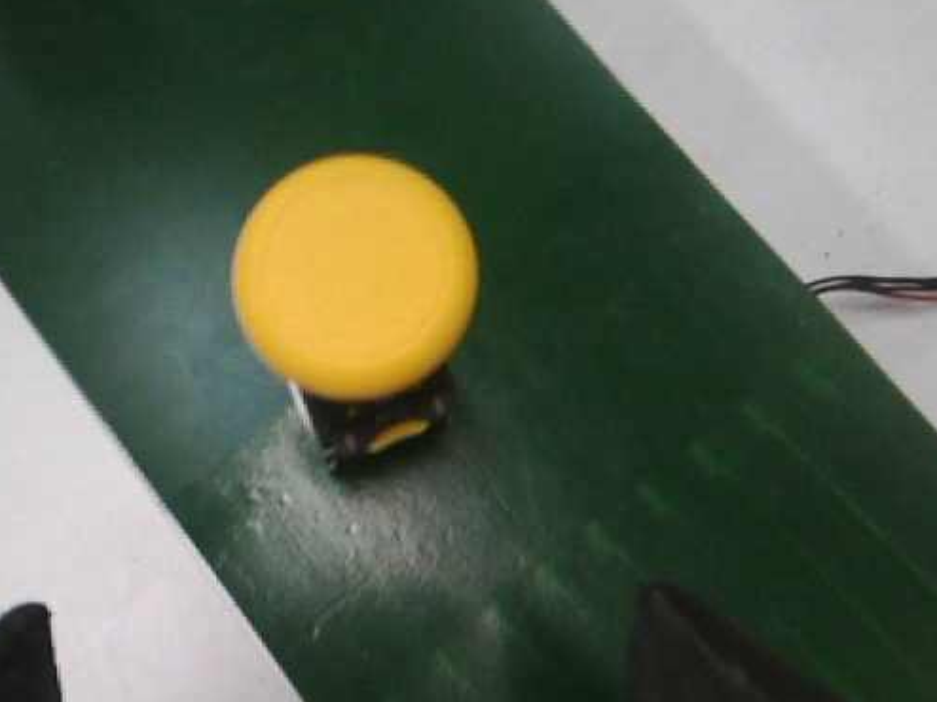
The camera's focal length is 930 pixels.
How distant is the yellow button at (355, 274) from the green conveyor belt at (672, 420)?
Answer: 10.7 centimetres
Tell me how wide the yellow button at (355, 274) is.
Answer: 3.6 centimetres
Compute the depth of the yellow button at (355, 274) in camera coordinates.
Answer: 13.4 centimetres
